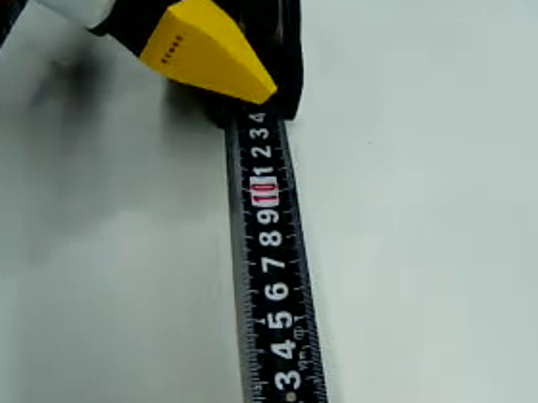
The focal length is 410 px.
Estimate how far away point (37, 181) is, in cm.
17.3
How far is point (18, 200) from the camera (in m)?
0.169
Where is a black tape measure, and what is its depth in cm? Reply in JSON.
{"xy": [281, 361], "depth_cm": 12.2}
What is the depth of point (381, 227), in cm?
15.5
